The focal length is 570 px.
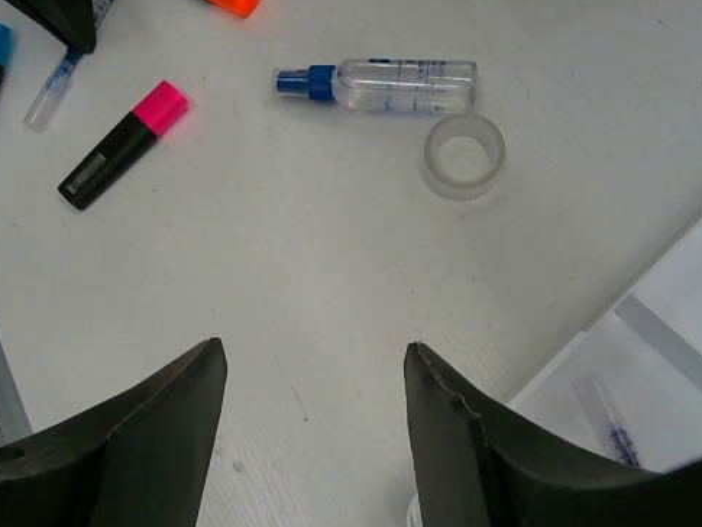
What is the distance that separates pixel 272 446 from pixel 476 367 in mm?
127

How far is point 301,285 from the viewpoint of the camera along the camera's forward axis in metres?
0.352

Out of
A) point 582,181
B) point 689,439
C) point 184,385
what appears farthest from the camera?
point 582,181

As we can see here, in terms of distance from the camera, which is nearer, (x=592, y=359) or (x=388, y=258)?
(x=592, y=359)

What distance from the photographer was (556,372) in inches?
12.55

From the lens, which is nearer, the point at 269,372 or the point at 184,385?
the point at 184,385

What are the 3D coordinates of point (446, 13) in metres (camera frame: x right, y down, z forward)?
(0.066, -0.174, 0.404)

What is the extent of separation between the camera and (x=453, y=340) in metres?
0.333

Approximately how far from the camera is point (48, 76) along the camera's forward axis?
420mm

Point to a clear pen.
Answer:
[614,430]

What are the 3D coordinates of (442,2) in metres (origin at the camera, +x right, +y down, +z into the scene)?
(0.064, -0.183, 0.408)

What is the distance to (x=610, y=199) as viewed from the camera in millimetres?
352

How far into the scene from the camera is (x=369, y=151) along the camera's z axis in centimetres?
37.7

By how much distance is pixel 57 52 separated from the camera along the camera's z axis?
426 millimetres

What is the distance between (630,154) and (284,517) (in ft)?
0.995

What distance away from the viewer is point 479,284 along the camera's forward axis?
1.124ft

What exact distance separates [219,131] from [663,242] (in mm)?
292

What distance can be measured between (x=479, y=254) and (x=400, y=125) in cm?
10.2
